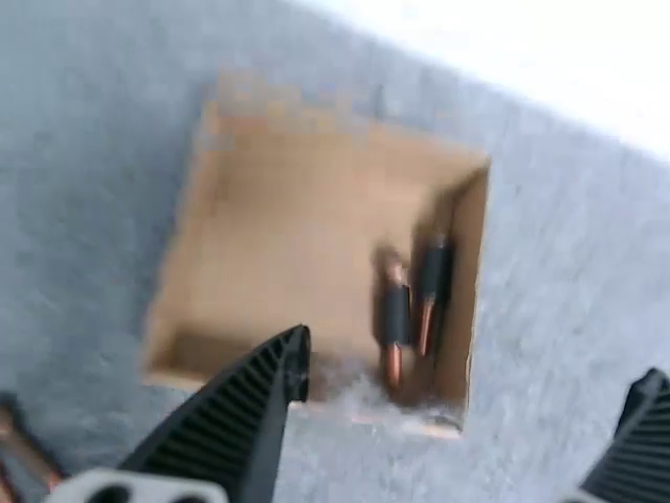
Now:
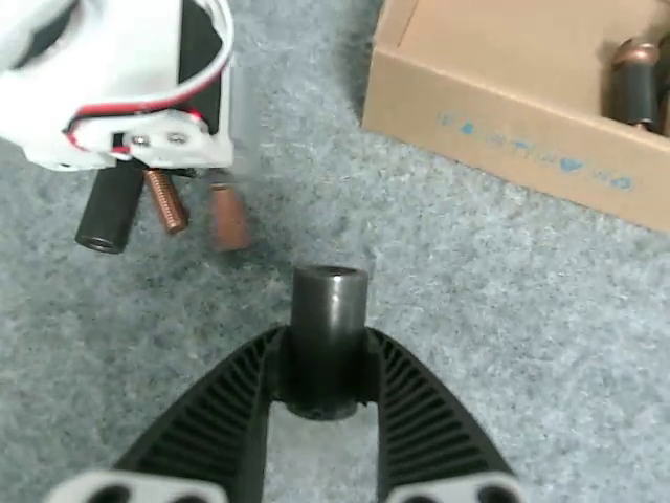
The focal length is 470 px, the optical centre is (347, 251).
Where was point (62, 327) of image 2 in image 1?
out of view
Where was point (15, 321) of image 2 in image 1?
out of view
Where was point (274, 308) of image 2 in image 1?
out of view
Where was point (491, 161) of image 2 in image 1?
hidden
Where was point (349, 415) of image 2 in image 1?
out of view
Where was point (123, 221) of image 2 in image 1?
out of view
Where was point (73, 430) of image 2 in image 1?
out of view
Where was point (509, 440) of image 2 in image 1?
out of view
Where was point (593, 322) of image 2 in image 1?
out of view
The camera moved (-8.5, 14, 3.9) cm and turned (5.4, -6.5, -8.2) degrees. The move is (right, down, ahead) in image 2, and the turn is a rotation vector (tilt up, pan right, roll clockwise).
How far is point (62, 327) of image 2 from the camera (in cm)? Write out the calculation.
In image 1: out of view, so can't triangulate
Depth by eye ≈ 18.4 cm
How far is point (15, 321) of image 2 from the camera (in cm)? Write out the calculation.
In image 1: out of view, so can't triangulate
Depth by eye ≈ 18.3 cm
